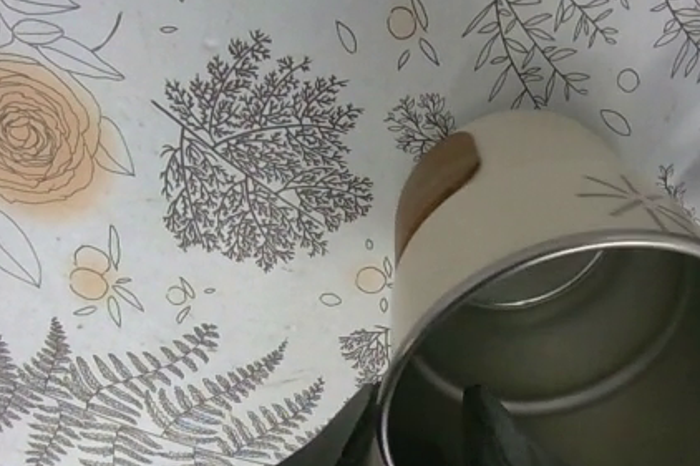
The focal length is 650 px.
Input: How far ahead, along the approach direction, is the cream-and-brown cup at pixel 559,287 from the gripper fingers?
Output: That'd be 41 millimeters.
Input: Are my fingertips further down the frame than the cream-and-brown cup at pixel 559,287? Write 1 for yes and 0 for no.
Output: 1.
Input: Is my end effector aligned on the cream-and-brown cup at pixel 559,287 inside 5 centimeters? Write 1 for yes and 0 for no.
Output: 1
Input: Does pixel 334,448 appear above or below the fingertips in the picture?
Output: Pixel 334,448 appears below the fingertips in the picture.
